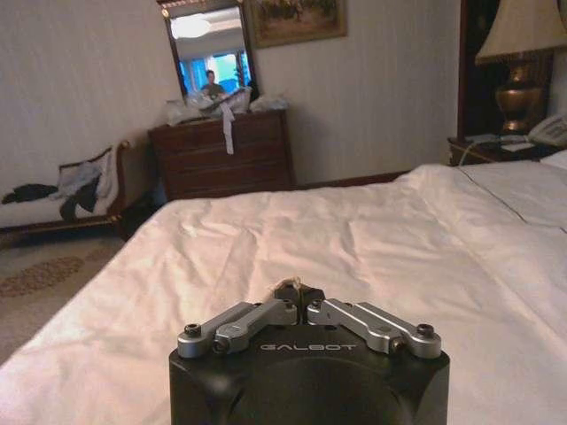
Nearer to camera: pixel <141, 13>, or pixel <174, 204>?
pixel <174, 204>

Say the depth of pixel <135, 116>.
3.37 m

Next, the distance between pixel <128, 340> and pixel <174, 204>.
0.90 m

